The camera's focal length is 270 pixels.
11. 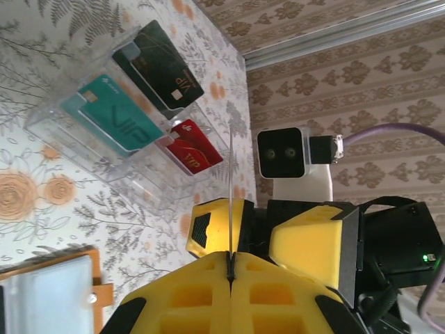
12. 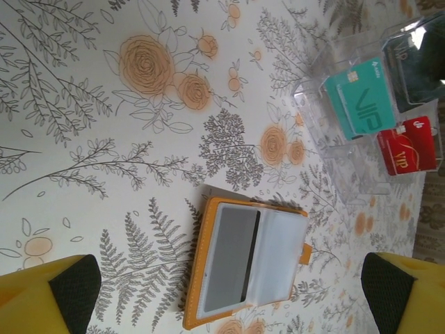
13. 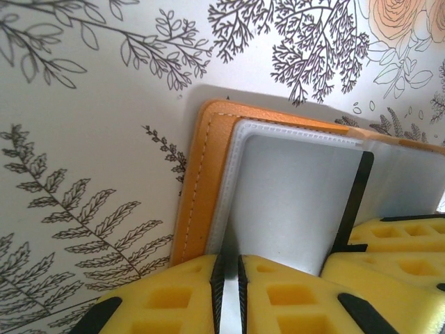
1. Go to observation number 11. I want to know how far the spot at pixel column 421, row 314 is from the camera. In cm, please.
27.7 centimeters
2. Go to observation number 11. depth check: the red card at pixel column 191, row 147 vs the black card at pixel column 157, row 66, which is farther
the red card
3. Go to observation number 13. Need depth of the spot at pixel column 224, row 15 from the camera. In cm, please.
7.3 centimeters
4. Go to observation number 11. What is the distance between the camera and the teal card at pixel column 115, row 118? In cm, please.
27.1 centimeters
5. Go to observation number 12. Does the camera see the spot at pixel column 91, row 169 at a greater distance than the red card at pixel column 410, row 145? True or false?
false
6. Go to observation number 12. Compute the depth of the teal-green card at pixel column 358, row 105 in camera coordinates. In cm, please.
29.6 centimeters
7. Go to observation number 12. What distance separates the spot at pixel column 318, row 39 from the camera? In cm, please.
31.5 centimeters
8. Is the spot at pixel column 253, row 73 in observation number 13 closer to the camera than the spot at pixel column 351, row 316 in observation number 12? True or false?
true
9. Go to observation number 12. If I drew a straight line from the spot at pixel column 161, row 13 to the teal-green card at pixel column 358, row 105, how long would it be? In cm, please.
22.3 centimeters
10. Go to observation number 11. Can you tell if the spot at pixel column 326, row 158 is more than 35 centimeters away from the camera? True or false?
false
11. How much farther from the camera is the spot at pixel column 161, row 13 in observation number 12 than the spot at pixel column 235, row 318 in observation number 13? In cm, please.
8.6 centimeters
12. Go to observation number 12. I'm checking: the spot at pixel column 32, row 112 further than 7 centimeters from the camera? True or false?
true
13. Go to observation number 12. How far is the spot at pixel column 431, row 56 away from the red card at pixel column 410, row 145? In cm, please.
10.6 centimeters
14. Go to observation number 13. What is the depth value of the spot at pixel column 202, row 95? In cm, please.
7.6 centimeters
